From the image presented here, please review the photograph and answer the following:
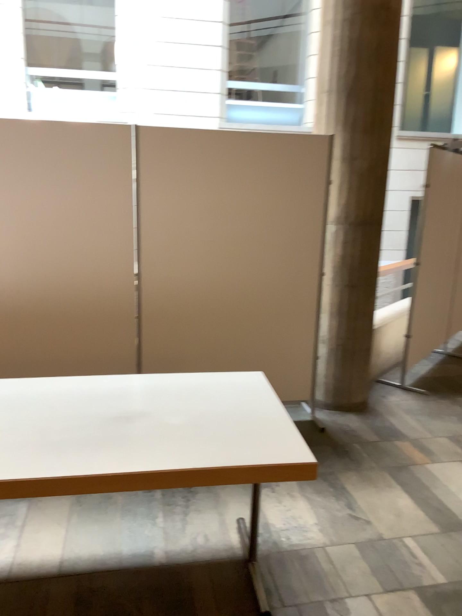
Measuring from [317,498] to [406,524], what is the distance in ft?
1.47

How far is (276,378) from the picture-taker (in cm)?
355

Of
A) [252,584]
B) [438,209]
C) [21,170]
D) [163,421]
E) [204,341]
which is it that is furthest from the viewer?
[438,209]

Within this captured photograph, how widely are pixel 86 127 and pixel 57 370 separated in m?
1.50

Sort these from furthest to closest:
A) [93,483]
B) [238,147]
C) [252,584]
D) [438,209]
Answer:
[438,209]
[238,147]
[252,584]
[93,483]

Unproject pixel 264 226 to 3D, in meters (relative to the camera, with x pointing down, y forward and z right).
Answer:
(-0.48, 3.30, 0.22)

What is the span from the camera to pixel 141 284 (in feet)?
10.6

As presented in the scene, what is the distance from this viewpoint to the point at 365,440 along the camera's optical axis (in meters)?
3.32

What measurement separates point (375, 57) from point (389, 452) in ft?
8.22

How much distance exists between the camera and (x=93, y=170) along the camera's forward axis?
9.94ft

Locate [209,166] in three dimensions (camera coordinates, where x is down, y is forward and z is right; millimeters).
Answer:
(-833, 3156, -128)

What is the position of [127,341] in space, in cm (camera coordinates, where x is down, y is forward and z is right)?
(26, 330, -66)

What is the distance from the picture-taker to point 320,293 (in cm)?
357

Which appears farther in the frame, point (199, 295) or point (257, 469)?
point (199, 295)

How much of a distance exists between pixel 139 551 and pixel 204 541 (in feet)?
0.96

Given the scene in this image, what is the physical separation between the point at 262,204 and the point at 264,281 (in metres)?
0.50

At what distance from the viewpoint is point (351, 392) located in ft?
12.5

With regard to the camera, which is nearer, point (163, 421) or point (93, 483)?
point (93, 483)

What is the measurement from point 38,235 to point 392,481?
2.49 metres

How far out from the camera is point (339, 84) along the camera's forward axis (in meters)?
3.35

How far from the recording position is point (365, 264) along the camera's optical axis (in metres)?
3.59

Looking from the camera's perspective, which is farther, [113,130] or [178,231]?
[178,231]

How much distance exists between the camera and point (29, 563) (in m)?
2.17
